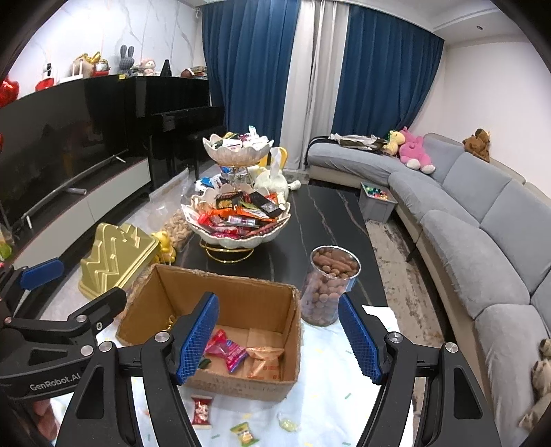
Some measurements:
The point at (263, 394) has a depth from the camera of 0.223 metres.
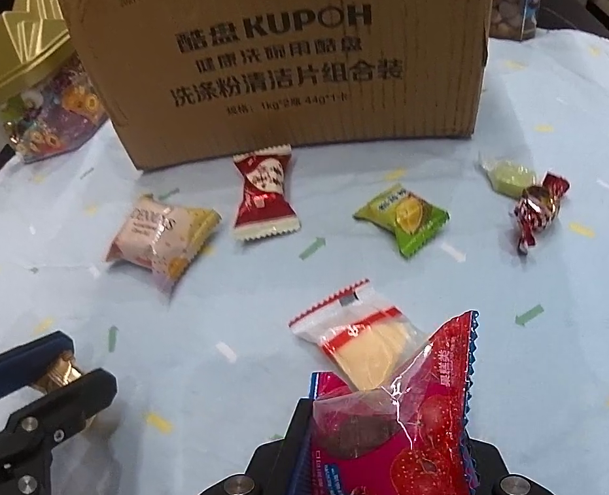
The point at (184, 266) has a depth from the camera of 0.208 metres.
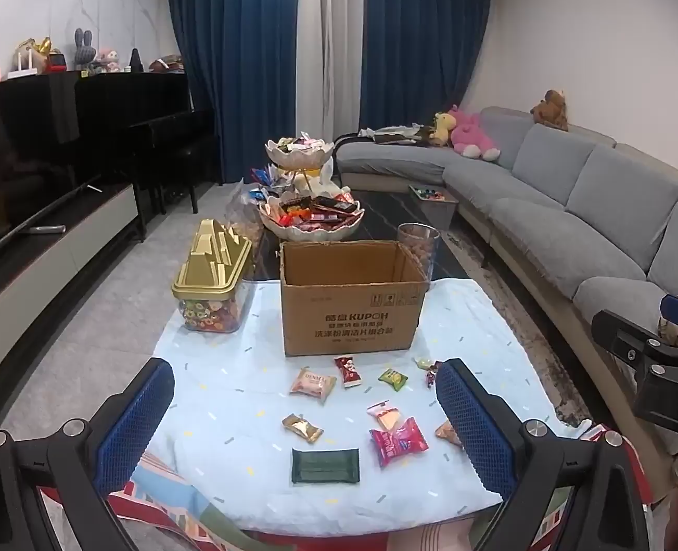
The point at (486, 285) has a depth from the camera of 1.512 metres.
